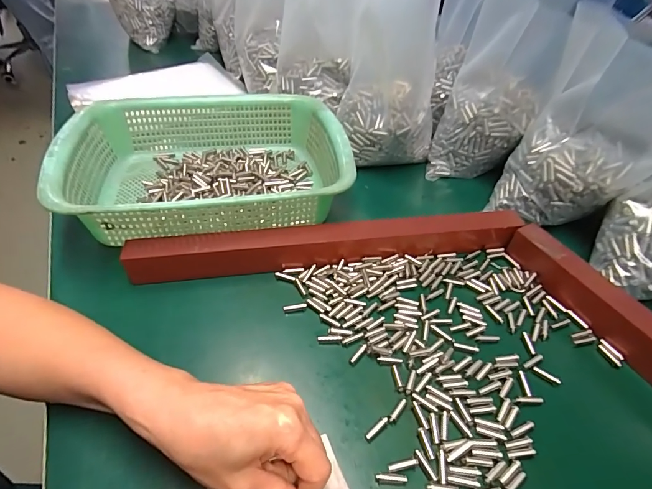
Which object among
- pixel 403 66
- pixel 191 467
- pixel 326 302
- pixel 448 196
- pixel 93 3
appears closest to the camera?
pixel 191 467

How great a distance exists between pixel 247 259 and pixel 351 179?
131 millimetres

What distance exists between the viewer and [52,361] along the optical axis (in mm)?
240

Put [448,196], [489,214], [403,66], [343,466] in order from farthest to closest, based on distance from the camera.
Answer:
[448,196]
[403,66]
[489,214]
[343,466]

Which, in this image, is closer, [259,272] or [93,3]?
[259,272]

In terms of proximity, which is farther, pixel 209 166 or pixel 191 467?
pixel 209 166

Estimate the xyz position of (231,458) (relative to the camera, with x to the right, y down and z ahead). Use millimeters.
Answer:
(-53, 120, 207)

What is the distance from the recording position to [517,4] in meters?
0.374

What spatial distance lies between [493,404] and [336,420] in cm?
12.3

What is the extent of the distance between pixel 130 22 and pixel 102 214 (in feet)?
2.073

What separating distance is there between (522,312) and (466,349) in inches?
2.99

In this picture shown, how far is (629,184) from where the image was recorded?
1.176 feet

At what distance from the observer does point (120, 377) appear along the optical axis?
230mm

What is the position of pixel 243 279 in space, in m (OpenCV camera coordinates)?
(-0.083, 0.035, 0.372)

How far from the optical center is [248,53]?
0.606 m

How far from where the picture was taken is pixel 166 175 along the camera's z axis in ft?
1.517

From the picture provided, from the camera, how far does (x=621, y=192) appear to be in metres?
0.364

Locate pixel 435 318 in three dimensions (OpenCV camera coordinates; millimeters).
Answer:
(101, 68, 342)

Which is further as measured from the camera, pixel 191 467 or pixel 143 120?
pixel 143 120

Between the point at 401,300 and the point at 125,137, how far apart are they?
0.396m

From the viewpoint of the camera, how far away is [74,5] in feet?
3.605

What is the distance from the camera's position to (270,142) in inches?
20.66

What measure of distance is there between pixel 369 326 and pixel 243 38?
52.6 cm
